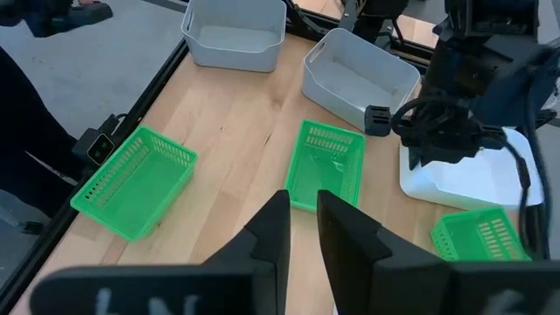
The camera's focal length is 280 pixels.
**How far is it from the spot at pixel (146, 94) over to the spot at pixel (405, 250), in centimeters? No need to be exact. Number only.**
59

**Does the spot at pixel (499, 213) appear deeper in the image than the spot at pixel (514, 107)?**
yes

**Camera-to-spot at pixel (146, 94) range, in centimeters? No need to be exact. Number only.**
55

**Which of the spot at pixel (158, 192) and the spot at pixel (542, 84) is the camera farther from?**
spot at pixel (158, 192)

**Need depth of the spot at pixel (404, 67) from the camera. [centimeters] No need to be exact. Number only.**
55

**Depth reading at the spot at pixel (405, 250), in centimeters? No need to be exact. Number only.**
6

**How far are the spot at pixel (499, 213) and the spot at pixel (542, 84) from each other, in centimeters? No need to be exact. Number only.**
26

